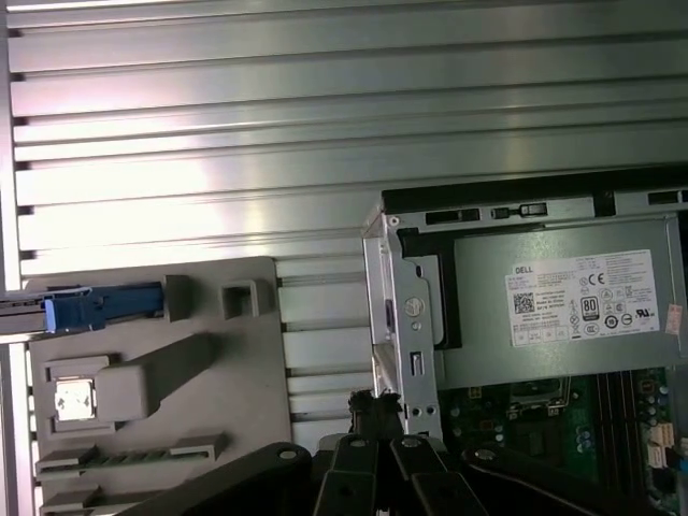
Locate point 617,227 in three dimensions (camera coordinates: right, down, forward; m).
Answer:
(0.140, -0.018, 0.215)

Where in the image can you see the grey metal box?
(484, 360)

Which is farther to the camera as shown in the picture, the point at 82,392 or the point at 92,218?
the point at 92,218

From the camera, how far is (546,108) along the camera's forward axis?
0.374 meters

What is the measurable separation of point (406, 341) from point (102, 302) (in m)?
0.177

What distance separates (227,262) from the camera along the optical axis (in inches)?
14.42

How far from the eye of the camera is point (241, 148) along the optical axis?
0.372 metres

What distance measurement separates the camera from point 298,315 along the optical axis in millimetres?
370

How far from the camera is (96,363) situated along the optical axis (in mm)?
352

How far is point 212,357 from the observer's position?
1.192 ft

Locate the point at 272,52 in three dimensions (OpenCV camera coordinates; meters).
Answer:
(-0.063, -0.186, 0.373)

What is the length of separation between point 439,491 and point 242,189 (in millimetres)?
324

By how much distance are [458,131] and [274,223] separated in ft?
0.592

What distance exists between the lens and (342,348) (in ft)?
1.211

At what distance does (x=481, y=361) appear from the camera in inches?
8.44

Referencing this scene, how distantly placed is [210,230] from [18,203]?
6.71 inches

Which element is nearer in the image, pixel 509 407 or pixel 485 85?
pixel 509 407

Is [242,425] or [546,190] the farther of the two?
[242,425]
